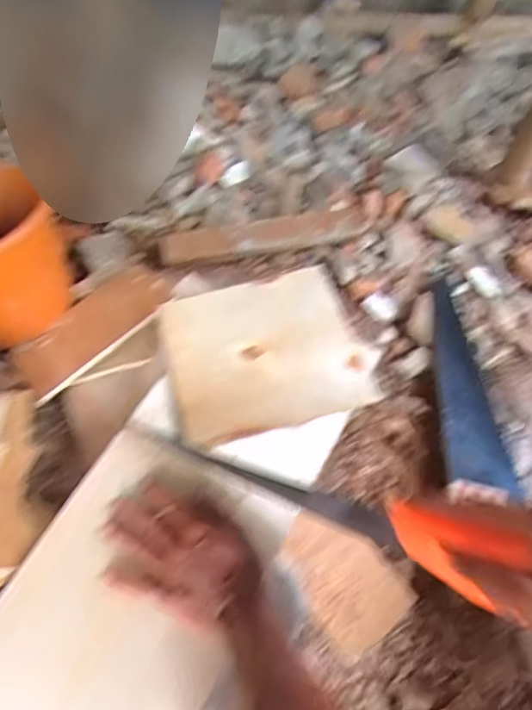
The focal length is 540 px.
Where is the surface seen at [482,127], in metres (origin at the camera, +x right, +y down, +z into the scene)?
(0.474, -0.498, 1.182)

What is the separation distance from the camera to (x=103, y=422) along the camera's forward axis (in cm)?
70.6

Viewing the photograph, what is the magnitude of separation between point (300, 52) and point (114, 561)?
1299mm

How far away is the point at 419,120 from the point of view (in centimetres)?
116.6

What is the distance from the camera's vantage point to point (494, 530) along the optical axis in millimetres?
372

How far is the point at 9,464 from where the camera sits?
0.611 m

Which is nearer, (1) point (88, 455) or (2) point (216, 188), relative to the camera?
(1) point (88, 455)

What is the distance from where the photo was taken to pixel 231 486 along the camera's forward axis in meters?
0.569

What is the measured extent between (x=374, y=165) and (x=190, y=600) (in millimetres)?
879

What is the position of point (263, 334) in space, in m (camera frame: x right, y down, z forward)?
(-0.003, -0.024, 0.650)

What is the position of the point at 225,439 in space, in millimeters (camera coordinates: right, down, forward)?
(-43, 91, 584)

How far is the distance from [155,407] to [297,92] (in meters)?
1.018

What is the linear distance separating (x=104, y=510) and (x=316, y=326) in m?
0.319

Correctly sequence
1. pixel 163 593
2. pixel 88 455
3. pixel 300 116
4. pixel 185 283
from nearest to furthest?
pixel 163 593
pixel 88 455
pixel 185 283
pixel 300 116

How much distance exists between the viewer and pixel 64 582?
55.1cm

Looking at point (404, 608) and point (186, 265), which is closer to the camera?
point (404, 608)

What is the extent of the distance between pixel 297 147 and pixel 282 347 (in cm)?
60.3

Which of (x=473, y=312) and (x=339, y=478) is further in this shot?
(x=473, y=312)

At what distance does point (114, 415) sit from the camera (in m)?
0.705

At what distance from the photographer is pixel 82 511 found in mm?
566

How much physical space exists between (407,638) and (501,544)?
0.309m

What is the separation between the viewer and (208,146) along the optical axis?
1056 mm

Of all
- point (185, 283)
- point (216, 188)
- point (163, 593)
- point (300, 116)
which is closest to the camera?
point (163, 593)
